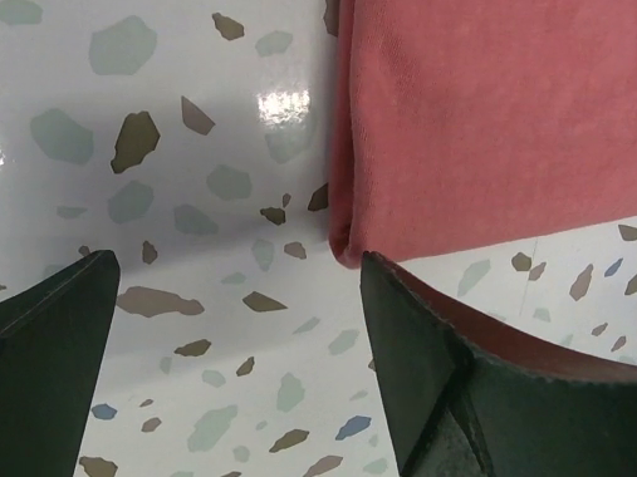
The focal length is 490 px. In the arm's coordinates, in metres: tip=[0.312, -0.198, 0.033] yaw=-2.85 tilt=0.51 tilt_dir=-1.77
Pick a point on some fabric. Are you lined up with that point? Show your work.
Fabric: pixel (498, 113)
Where the gripper would land: (223, 228)
Offset right in the picture ≈ 0.101 m
Offset up in the picture ≈ 0.034 m
Picture right, in the arm's axes = (cos(yaw), sin(yaw)) = (cos(-2.85), sin(-2.85)) = (-0.958, -0.287)
Picture up, in the arm's axes = (-sin(yaw), cos(yaw)) = (0.287, -0.958)
Move = offset right * picture right + offset up * picture up = 0.101 * (-0.958, -0.287) + 0.034 * (0.287, -0.958) = (-0.087, -0.062) m
New position = tip + move = (0.312, -0.198) + (-0.087, -0.062) = (0.225, -0.260) m
Distance to move = sqrt((-0.087)^2 + (-0.062)^2) = 0.107 m
Lined up (within 0.02 m)? 0.107 >= 0.02, so no
